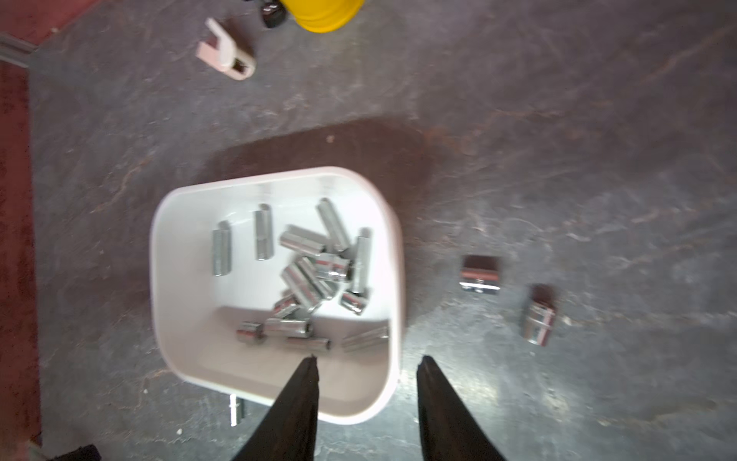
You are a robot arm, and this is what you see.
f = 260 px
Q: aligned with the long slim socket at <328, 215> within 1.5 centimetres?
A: No
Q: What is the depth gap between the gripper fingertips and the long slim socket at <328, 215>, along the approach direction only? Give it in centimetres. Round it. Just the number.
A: 16
